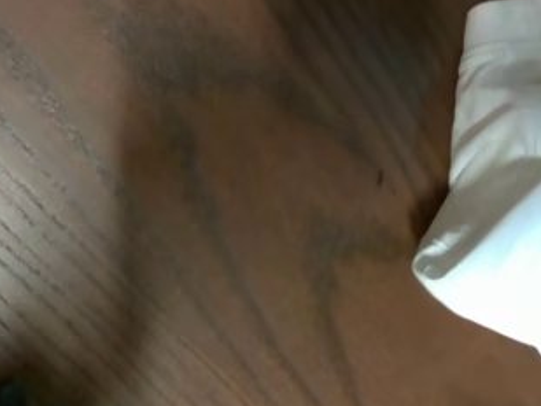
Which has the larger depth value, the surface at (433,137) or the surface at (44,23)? the surface at (433,137)
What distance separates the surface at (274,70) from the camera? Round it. 20cm
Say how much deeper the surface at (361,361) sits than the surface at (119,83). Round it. 4cm
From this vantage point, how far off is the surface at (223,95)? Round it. 20cm
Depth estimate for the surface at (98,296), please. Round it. 20cm
